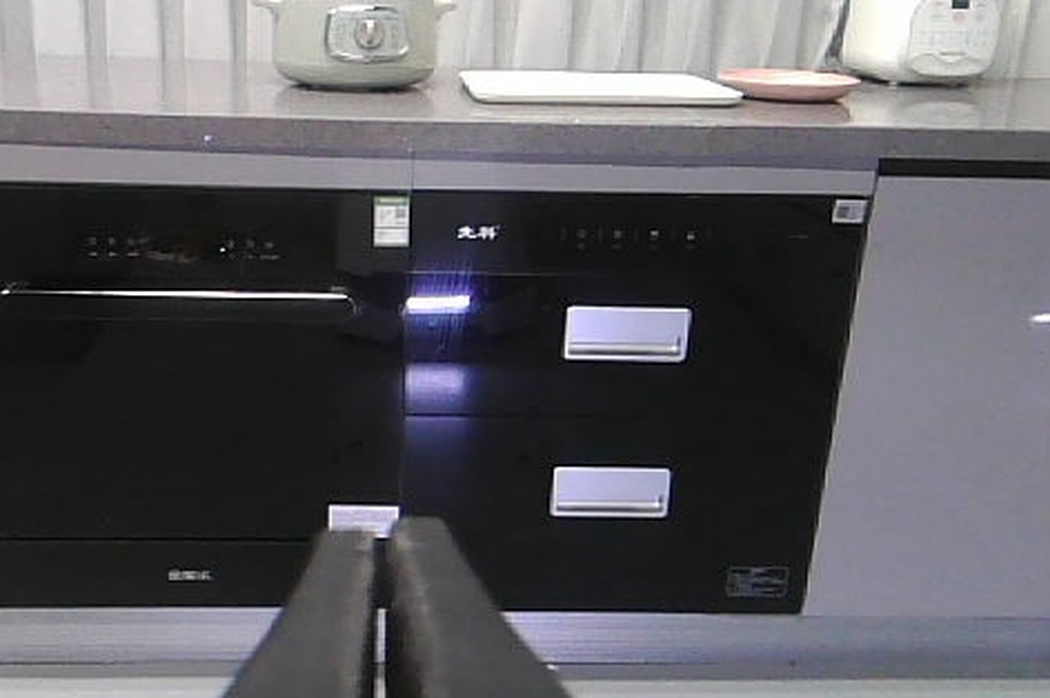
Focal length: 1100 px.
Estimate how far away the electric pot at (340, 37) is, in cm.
158.1
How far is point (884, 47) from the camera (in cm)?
180.2
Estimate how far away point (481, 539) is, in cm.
156.9
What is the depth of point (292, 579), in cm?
157.8
